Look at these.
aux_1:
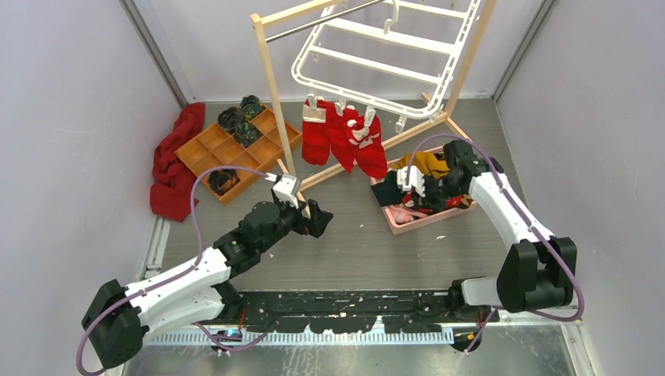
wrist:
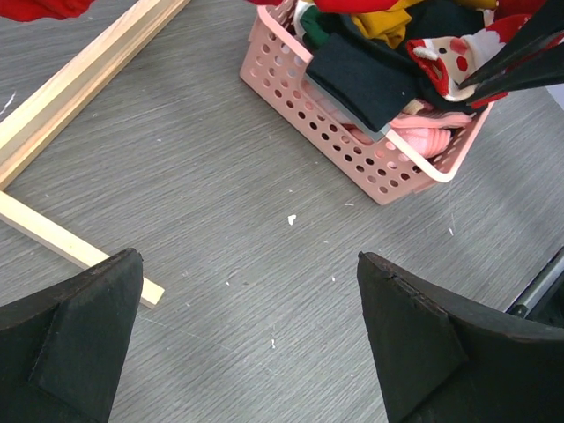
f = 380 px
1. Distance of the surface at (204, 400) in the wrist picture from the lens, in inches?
approximately 10.1 in
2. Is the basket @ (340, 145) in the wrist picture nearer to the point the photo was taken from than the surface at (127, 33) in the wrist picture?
no
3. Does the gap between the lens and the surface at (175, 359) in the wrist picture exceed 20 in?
no
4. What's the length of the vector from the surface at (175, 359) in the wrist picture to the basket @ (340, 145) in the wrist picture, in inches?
approximately 8.9 in
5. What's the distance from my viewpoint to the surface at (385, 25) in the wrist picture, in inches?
approximately 13.7 in
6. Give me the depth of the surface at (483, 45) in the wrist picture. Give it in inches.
approximately 12.5 in
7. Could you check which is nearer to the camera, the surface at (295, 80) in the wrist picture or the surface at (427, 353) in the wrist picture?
the surface at (427, 353) in the wrist picture
